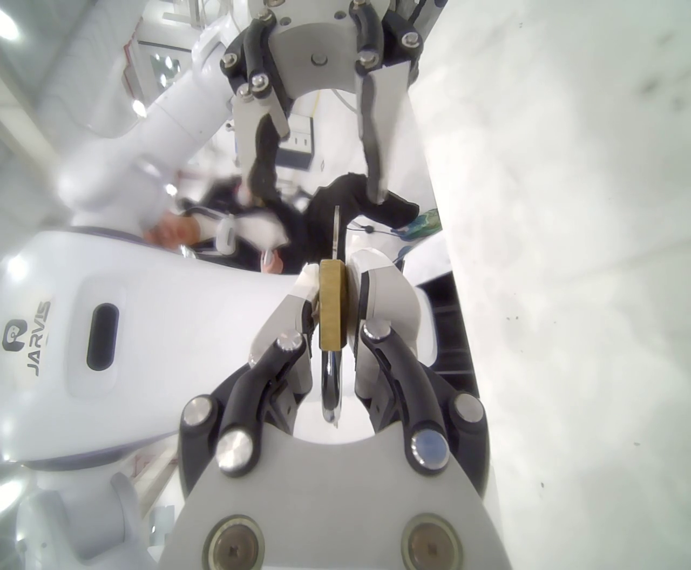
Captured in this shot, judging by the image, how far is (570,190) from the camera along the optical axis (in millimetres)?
208

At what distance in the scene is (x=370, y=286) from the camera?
9.7 cm

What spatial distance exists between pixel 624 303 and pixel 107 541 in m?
0.569

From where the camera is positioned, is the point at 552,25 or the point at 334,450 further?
the point at 552,25

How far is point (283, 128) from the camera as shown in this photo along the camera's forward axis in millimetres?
126

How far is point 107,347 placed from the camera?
26.1cm

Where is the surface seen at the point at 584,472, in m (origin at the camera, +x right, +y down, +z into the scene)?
(0.193, 0.155, 0.187)

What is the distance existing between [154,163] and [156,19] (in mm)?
5596

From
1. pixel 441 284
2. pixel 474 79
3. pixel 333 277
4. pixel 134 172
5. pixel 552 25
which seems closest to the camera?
pixel 333 277

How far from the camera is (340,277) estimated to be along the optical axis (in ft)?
0.342

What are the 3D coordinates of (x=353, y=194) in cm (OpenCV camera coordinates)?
(4.8, -33.5, 105.8)

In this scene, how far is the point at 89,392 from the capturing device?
244mm

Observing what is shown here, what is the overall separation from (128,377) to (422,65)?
23.60 inches

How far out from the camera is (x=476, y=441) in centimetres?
6.4

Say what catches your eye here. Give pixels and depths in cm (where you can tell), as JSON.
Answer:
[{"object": "brass padlock", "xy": [329, 309], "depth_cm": 9.6}, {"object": "silver key", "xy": [337, 231]}]

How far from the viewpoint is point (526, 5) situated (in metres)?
0.235

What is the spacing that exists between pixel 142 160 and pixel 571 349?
568mm

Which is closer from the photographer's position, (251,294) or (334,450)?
(334,450)
